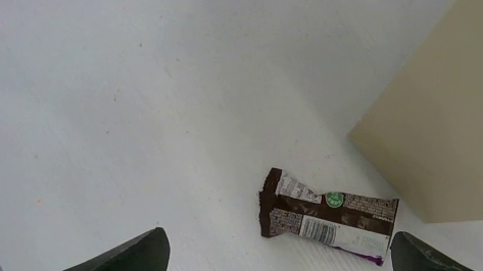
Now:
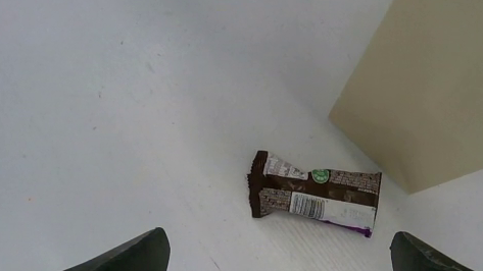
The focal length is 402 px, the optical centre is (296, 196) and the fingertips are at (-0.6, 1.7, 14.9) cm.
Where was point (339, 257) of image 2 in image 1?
out of view
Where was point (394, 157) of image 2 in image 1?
[414, 185]
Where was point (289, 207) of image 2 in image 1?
[299, 231]
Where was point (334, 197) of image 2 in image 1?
[347, 222]
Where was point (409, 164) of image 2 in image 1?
[429, 196]
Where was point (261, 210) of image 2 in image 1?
[271, 230]
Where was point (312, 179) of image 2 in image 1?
[326, 203]
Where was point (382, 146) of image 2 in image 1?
[402, 173]
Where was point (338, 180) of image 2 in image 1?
[352, 206]
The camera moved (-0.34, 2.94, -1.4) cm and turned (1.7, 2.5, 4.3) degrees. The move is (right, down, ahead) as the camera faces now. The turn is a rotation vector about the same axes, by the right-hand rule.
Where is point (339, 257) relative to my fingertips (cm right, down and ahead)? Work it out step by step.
Match in image 1: out of view, so can't triangulate
Estimated depth ≈ 37.0 cm
Right of the camera = (x - centre x) * depth / focal length = (339 - 296) * 37.0 / 402 = 4.0 cm
Down from the camera = (y - centre y) * depth / focal length = (257 - 196) * 37.0 / 402 = 5.6 cm
From the fingertips = (right, down, depth) - fingertips = (4.0, 5.6, 37.0) - (-0.6, 1.7, 14.9) = (4.6, 3.9, 22.1) cm
Between the fingers? no
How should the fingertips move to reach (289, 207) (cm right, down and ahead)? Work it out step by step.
Match in image 1: (299, 231)
Lens distortion: small
Corrected for the turn = (299, 231) rotated by (-1.7, -2.5, -4.3) degrees = (285, 243)
Shift in y = 243 - 207 = 36 px
Pixels from centre = 243 - 196 = 47 px
Depth = (focal length * move down - pixels from centre * move ahead) / shift = (402 * 2.94 - 47 * (-1.4)) / 36 = (1181.88 - (-65.8)) / 36 = 1247.68 / 36 = 34.7 cm
Right of the camera = (x - centre x) * depth / focal length = (289 - 296) * 34.7 / 402 = -0.6 cm
Down from the camera = (y - centre y) * depth / focal length = (207 - 196) * 34.7 / 402 = 0.9 cm
From the fingertips = (right, down, depth) - fingertips = (-0.6, 0.9, 34.7) - (-0.6, 1.7, 14.9) = (0.0, -0.8, 19.8) cm
Between the fingers? no
